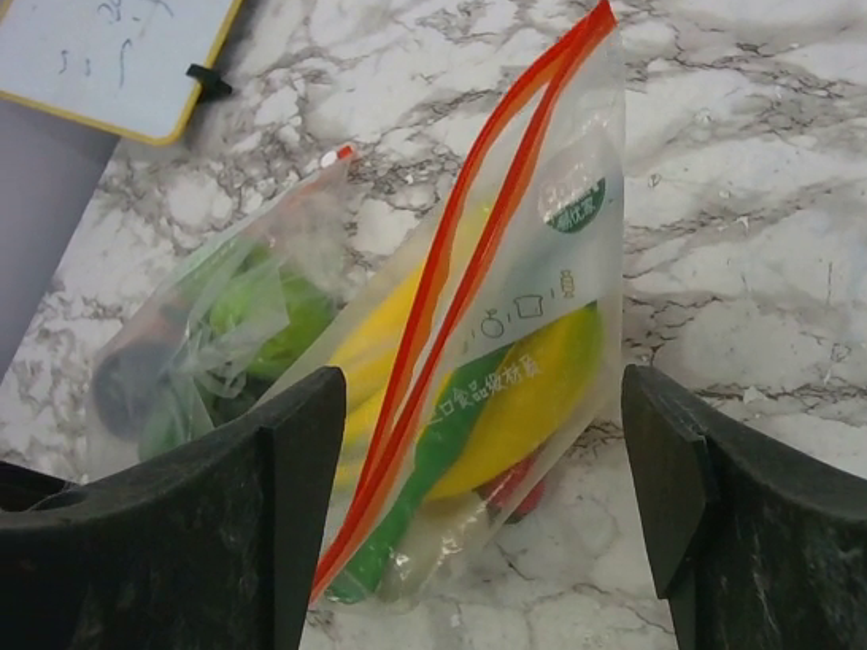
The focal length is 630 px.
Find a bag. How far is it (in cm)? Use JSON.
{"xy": [245, 305], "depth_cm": 36.0}
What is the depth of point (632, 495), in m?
0.308
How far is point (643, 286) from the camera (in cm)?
34.1
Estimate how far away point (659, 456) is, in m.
0.115
